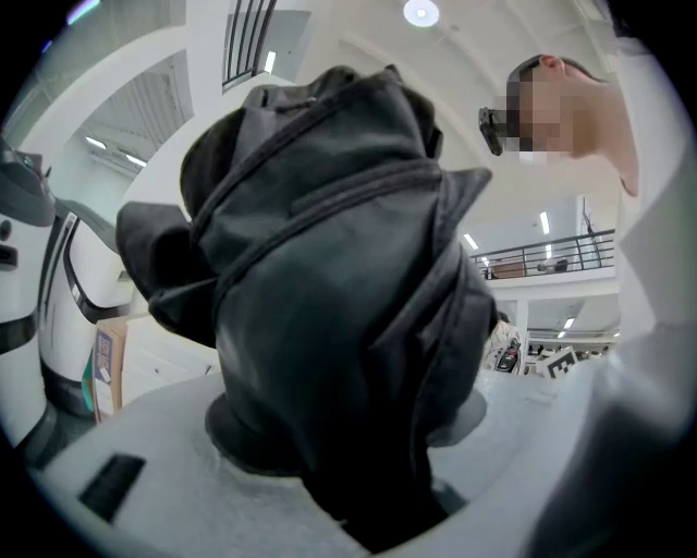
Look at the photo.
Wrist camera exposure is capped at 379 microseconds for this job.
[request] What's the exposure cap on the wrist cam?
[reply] The wrist camera exposure is capped at 379 microseconds.
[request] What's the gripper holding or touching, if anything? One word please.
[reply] Umbrella
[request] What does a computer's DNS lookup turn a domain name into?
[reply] An IP address
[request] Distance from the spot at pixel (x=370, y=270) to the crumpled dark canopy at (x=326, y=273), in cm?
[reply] 2.1
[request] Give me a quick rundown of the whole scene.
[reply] A bunched-up piece of black fabric fills the middle of a fisheye view, above a pale surface. A person wearing a head-mounted device is at the upper right, and white machines stand on the left. Behind is a bright white hall with a railed upper level and strip lights.
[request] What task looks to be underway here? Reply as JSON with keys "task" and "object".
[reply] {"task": "handling a folded item", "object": "bundled black fabric, likely an umbrella"}
